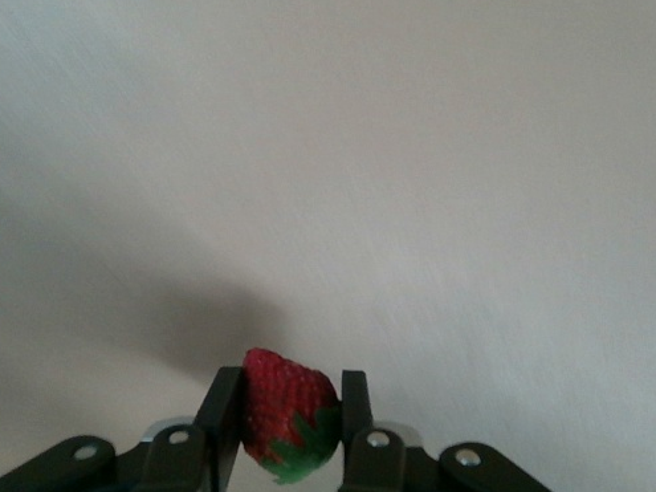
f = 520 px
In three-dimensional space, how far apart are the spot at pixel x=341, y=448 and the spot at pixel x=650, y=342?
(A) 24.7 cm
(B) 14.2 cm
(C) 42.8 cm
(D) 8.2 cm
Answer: B
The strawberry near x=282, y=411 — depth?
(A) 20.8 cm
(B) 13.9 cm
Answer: B
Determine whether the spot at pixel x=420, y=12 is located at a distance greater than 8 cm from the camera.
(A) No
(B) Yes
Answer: B
